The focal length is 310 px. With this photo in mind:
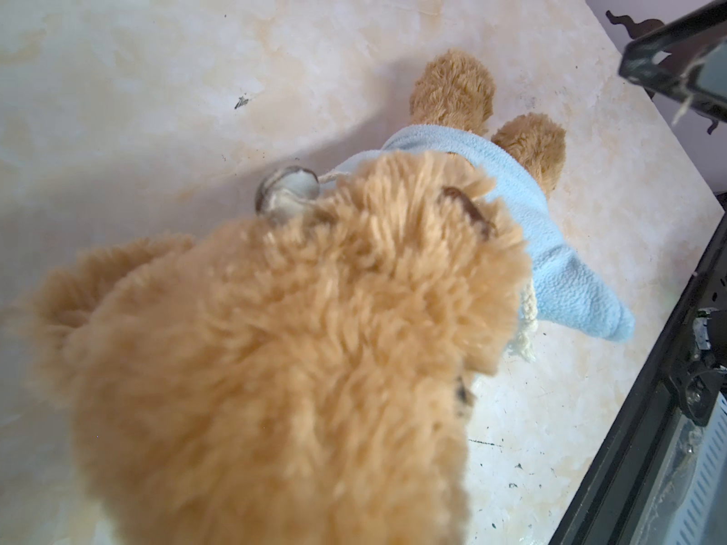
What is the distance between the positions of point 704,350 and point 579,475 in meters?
0.229

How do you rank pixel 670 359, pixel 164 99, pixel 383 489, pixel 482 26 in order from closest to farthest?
1. pixel 383 489
2. pixel 164 99
3. pixel 670 359
4. pixel 482 26

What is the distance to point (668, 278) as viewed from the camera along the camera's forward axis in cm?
37.4

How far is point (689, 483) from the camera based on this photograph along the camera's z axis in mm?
304

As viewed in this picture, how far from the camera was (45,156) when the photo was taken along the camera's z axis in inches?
7.53

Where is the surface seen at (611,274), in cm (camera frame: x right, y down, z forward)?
(28.4, 0.2, 34.0)

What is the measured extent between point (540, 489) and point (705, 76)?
27.9 cm

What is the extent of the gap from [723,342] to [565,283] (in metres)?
0.353

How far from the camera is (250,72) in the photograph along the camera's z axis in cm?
24.6

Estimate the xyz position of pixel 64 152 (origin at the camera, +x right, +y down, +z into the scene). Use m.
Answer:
(-0.189, -0.071, 0.195)

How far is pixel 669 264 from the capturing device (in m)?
0.381

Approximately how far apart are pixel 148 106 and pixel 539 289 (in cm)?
27.5

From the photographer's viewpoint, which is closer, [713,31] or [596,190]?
[713,31]

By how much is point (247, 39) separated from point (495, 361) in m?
0.299

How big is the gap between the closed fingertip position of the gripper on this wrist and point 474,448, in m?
0.189

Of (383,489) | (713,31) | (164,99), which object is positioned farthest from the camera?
(164,99)

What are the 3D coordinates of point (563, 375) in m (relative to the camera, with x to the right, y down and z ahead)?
(0.191, 0.091, 0.288)

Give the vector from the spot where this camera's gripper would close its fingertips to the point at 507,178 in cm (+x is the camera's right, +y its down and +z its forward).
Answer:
(8.1, -9.8, 7.6)

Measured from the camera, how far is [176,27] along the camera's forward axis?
0.234m

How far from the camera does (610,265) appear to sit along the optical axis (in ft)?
1.125

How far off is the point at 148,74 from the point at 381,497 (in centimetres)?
28.7

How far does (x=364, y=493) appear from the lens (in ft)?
0.210

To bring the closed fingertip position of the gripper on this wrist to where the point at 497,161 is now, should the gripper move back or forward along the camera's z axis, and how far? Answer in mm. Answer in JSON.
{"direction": "forward", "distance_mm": 78}

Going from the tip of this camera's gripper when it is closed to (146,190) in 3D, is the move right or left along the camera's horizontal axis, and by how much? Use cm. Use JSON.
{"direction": "left", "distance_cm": 14.6}

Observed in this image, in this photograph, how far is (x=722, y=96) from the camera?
0.397ft

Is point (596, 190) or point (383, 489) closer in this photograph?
point (383, 489)

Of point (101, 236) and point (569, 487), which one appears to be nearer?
point (101, 236)
